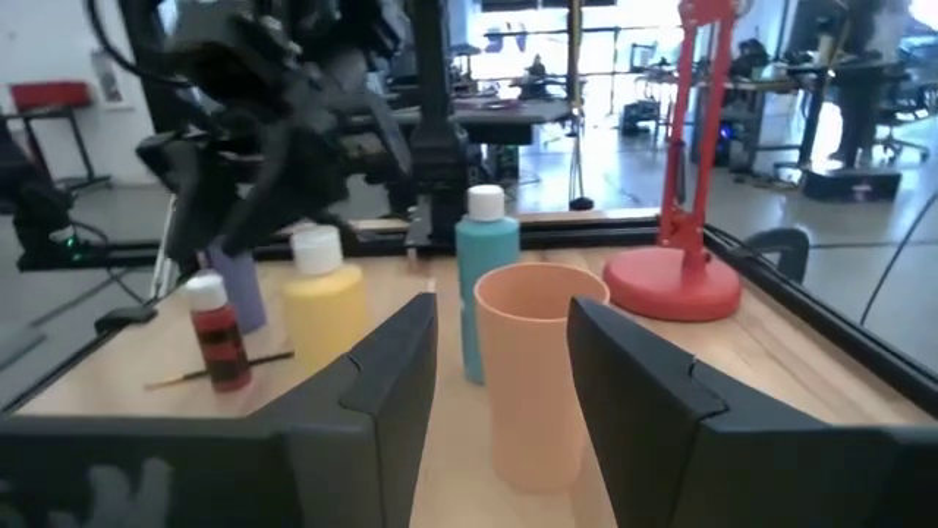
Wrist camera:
The arm's lateral step to align the jaws with the orange cup at (535,365) is 3 centimeters right.
The forward distance from the fingertips along the gripper's pointing direction to the orange cup at (535,365) is 12 centimeters.
Relative to where the jaws point in the wrist view, the orange cup at (535,365) is 8 centimeters down.
